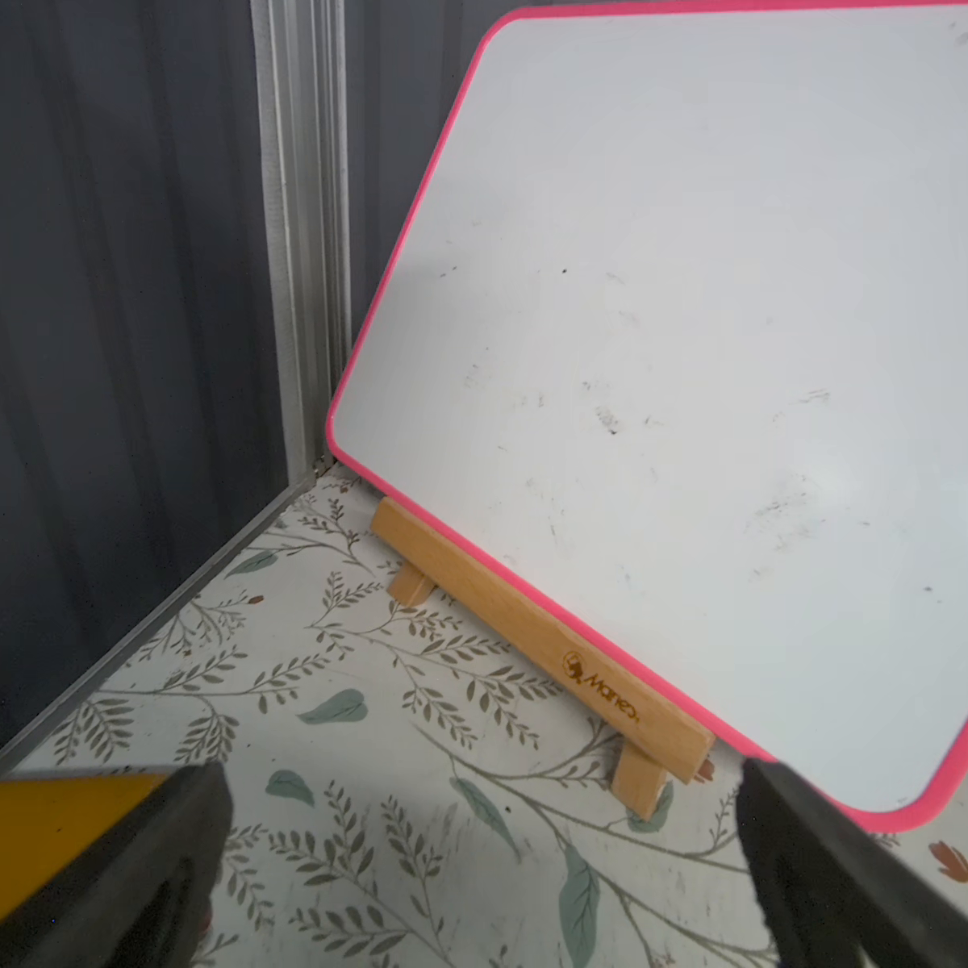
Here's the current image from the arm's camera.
**How far ahead, along the approach direction, is the pink-framed whiteboard @ <811, 297> from the gripper fingers? Answer in inches.**
6.4 inches

**Is the pink-framed whiteboard @ <811, 297> left or right of the gripper, and by how much? Answer in inches.**
5.3 inches right

**From the hand camera, give the pink-framed whiteboard @ <811, 297>'s vertical offset from the gripper centerline. Answer in inches.**
2.1 inches up

